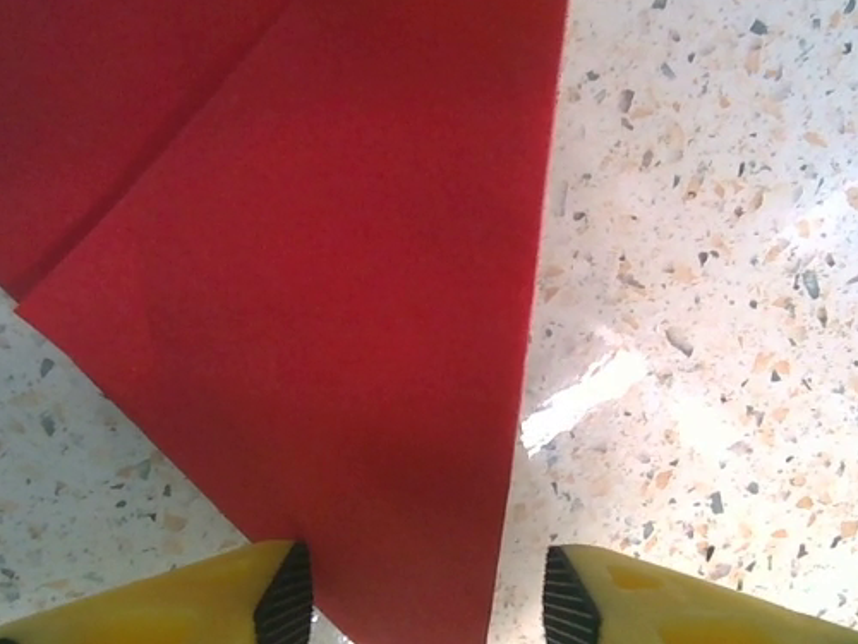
Prompt: What's the gripper-frame vertical offset between the gripper's line and the bright red creased paper sheet near (249,176)?
Response: 5.0 cm up

Prompt: left or right to line up w/ the bright red creased paper sheet near (249,176)?
Response: left

Prompt: How far does the hand have to reach forward to get level with the bright red creased paper sheet near (249,176)?
Response: 2.3 cm

